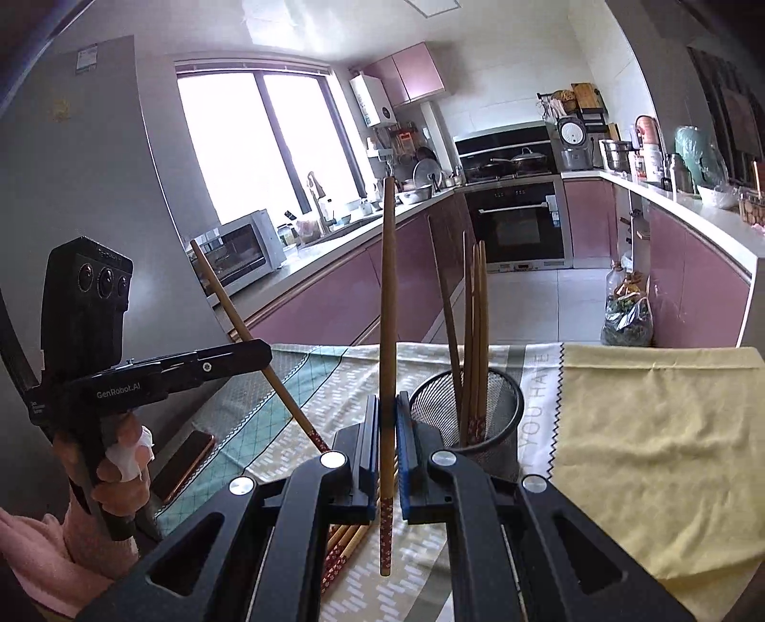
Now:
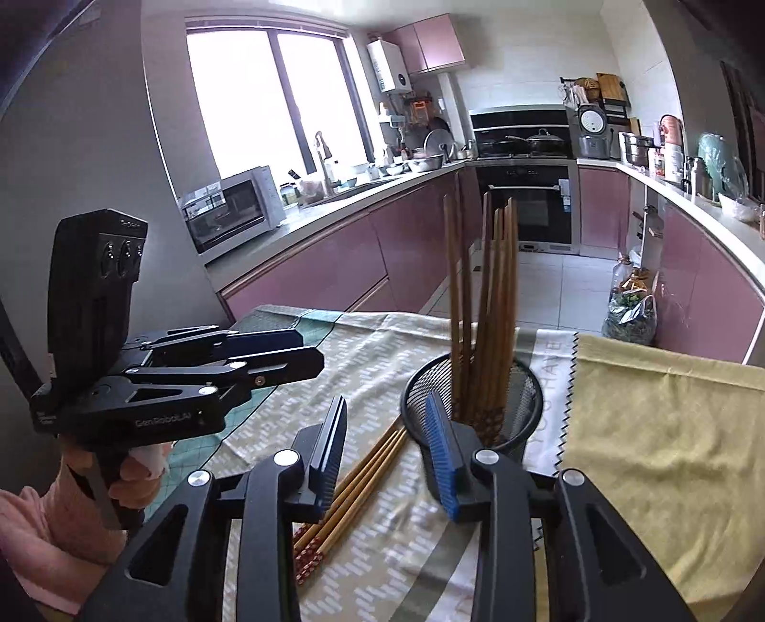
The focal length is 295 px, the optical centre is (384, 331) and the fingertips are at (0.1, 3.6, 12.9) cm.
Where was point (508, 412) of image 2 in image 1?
[496, 418]
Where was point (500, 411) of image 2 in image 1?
[484, 418]
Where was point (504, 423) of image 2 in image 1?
[488, 429]
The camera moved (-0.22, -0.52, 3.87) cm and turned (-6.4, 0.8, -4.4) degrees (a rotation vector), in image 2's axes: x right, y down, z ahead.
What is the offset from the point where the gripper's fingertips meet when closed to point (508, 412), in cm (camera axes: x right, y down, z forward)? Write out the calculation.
In image 1: (496, 418)
Lens distortion: small
With the camera's turn undone = (496, 418) rotated by (6.4, -0.8, 4.4) degrees = (483, 391)
Shift in x = 483 - 508 = -25 px
Pixels from centre = 483 - 384 = 99 px
Depth = (focal length × move right - pixels from centre × move ahead) / shift = (295 × (-0.22) - 99 × 3.87) / (-25) = (-64.9 - 383.13) / (-25) = -448.03 / (-25) = 17.9 cm
Right of the camera ≈ 8.3 cm
Down from the camera ≈ 5.4 cm
From the fingertips = (right, down, depth) - fingertips = (8.3, 5.4, 17.9) - (0.1, 3.6, 12.9) = (8.2, 1.8, 5.0) cm
Between the fingers? no
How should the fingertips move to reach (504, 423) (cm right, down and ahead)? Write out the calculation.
In image 1: (488, 429)
Lens distortion: too large to triangulate
Depth ≈ 18.0 cm
Right of the camera ≈ 8.1 cm
Down from the camera ≈ 6.2 cm
From the fingertips = (right, down, depth) - fingertips = (8.1, 6.2, 18.0) - (0.1, 3.6, 12.9) = (8.0, 2.6, 5.1) cm
Between the fingers? no
